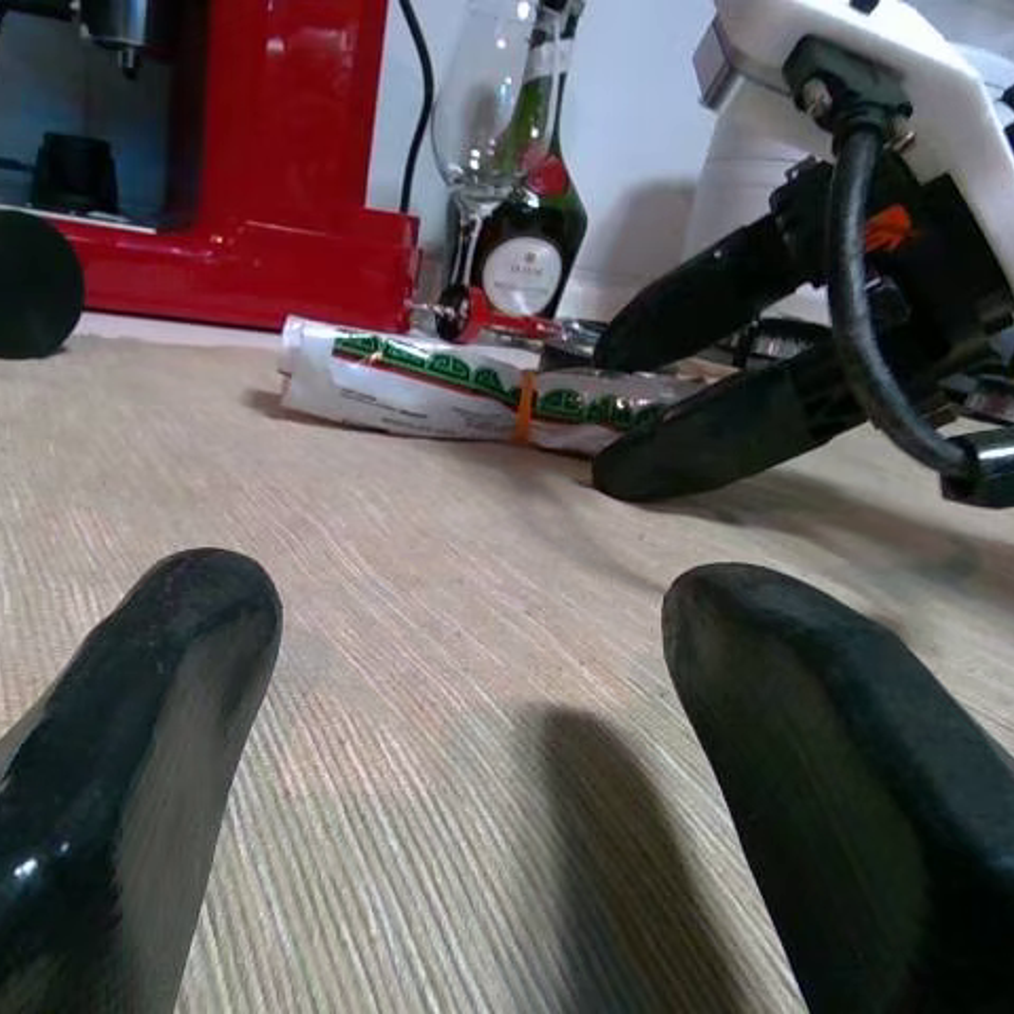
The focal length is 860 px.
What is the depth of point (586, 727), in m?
0.118
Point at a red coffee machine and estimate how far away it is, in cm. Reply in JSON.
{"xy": [269, 237], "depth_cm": 43.3}
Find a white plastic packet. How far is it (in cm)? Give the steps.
Pixel: (408, 385)
Opposite edges: (481, 438), (495, 350)
Size in the image = √((495 − 481)² + (438 − 350)²) = 89 px
True size ≈ 2.8 cm
Distance from the camera = focal length × true size / size in the image = 860 × 2.8 / 89 = 27.1 cm
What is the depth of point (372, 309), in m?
0.464
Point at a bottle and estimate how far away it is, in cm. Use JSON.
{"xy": [531, 237], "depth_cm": 57.8}
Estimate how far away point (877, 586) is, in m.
0.199
